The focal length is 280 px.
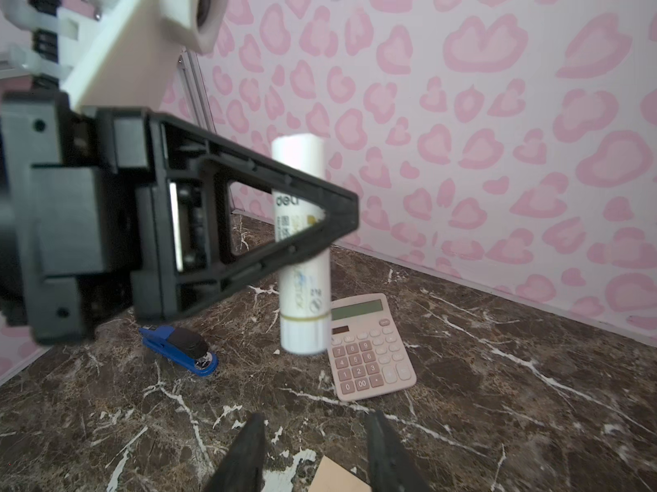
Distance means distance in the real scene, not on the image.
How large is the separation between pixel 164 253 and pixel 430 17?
492 mm

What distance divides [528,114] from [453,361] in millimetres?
360

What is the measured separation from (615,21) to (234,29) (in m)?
0.591

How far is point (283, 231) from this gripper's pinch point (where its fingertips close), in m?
0.064

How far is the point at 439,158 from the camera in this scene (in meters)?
0.499

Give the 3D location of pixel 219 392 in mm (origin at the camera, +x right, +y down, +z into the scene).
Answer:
(-166, 208, 408)

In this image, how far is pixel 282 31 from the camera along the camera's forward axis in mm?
514

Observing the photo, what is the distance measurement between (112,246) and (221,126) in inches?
28.69

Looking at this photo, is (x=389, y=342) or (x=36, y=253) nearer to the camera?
(x=36, y=253)

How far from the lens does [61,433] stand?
14.47 inches

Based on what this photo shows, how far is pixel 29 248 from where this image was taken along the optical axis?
67mm

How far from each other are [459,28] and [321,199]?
0.436m

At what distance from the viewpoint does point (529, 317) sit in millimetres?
497

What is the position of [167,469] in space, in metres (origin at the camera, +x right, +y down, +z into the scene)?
(-0.204, 0.264, 0.338)

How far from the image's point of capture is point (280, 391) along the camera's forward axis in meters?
0.408

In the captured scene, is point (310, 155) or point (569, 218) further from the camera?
point (569, 218)

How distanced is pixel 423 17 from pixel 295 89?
25.5 centimetres

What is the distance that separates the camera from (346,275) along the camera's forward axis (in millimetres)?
589

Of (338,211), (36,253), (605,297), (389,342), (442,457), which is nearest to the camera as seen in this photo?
(36,253)

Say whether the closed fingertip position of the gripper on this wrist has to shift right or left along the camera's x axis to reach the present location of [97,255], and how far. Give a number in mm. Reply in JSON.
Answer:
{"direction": "left", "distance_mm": 56}

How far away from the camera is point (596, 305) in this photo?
19.63 inches

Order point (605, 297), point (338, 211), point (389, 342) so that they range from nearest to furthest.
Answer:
point (338, 211) < point (389, 342) < point (605, 297)

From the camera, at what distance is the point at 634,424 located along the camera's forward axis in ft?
1.218

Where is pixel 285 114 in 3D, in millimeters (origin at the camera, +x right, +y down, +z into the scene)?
(-96, -270, 600)

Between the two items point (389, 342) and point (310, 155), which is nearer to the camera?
point (310, 155)

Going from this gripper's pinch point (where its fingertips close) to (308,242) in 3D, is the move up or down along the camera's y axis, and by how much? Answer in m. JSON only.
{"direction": "up", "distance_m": 0.052}

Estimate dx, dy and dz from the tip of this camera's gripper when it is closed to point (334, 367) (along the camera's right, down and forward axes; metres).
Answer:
(0.013, 0.121, 0.322)
